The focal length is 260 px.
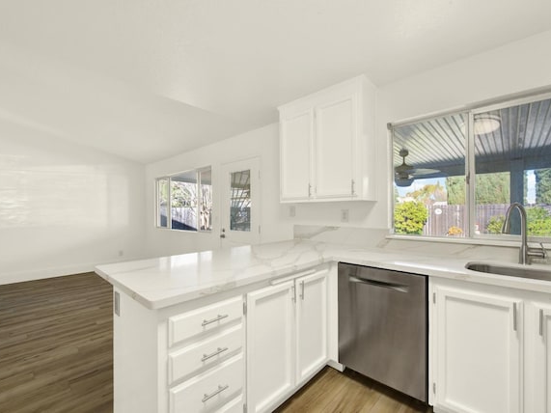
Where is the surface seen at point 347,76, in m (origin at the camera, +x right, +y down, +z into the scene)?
(0.60, -1.07, 2.17)

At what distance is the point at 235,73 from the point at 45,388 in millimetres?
2732

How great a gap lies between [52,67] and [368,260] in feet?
11.1

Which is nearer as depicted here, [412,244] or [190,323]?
[190,323]

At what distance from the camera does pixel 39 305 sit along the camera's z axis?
11.5ft

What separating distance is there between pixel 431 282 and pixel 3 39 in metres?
3.76

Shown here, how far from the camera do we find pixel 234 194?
155 inches

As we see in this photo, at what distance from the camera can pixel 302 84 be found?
7.54 feet

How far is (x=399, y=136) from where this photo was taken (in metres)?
2.32

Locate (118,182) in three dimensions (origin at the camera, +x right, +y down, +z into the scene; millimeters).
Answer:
(-3405, -513, 5744)

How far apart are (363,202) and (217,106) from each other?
184 cm

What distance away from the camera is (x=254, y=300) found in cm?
141

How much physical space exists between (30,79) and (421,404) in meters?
4.74

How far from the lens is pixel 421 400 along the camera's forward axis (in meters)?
1.64

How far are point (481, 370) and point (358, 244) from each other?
48.0 inches

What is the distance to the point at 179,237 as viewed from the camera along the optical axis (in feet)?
16.9

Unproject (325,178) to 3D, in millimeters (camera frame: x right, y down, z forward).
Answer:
(453, -246, 2345)

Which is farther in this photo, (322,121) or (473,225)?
(322,121)

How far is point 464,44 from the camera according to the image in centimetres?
178

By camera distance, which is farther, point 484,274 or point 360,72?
point 360,72

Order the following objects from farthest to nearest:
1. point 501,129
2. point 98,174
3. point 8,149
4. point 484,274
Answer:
1. point 98,174
2. point 8,149
3. point 501,129
4. point 484,274

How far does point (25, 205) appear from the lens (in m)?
4.70

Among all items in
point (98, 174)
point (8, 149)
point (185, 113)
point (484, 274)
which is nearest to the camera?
point (484, 274)
